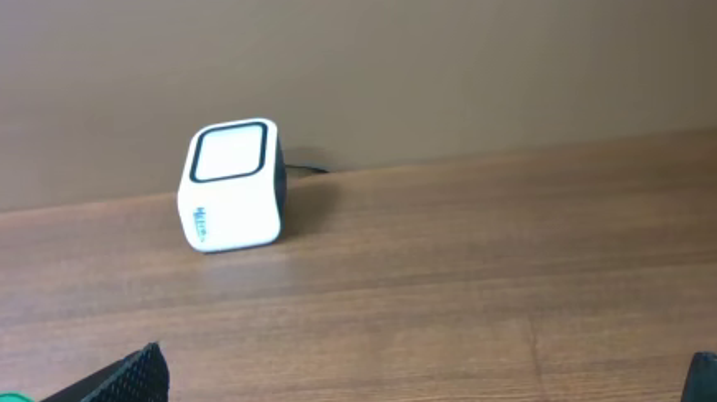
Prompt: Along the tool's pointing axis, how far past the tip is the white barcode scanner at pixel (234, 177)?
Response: ~37.9 cm

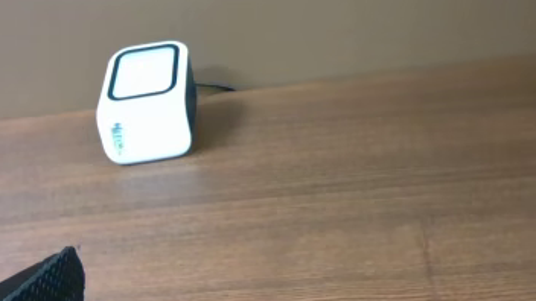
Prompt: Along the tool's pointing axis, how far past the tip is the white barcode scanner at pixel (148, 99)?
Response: ~37.1 cm

